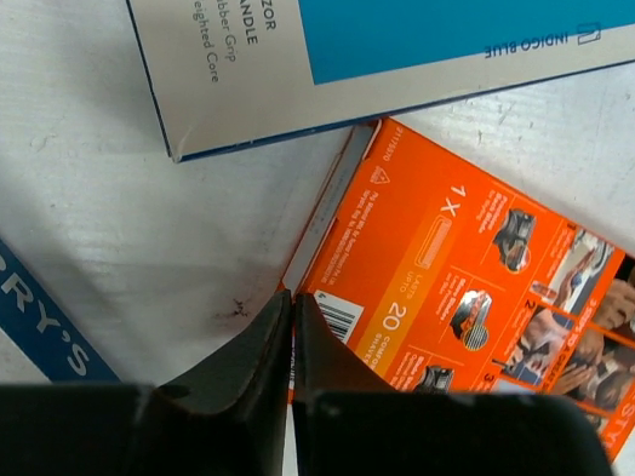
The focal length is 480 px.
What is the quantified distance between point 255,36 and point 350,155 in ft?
0.169

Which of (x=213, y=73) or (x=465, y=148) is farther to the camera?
(x=465, y=148)

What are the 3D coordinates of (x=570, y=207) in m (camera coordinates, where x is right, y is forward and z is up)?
(0.107, 0.201, 0.013)

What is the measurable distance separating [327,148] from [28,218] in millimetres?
98

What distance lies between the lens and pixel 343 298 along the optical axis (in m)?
0.153

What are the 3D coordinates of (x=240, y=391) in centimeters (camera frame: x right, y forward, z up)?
(-1.2, 7.2, -2.3)

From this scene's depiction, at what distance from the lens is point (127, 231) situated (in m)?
0.154

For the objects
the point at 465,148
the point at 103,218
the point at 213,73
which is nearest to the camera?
the point at 213,73

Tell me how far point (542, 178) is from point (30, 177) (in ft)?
0.607

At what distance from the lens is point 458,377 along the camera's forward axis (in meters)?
0.174

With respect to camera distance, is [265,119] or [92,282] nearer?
[265,119]

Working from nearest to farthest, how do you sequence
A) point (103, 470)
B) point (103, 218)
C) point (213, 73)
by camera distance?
point (103, 470)
point (213, 73)
point (103, 218)

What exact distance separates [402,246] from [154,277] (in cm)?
8.3

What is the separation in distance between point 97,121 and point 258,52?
2.26 inches

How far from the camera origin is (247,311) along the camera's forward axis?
0.567 ft

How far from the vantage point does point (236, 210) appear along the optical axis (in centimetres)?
16.2

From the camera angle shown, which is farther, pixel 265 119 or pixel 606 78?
pixel 606 78

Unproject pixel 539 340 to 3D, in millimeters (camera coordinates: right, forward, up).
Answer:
(85, 181, -39)

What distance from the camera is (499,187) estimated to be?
6.27 inches

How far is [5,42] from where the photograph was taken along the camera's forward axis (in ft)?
0.430

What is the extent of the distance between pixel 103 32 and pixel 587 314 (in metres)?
0.195

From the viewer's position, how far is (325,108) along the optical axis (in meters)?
0.128

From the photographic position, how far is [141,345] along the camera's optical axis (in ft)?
0.541
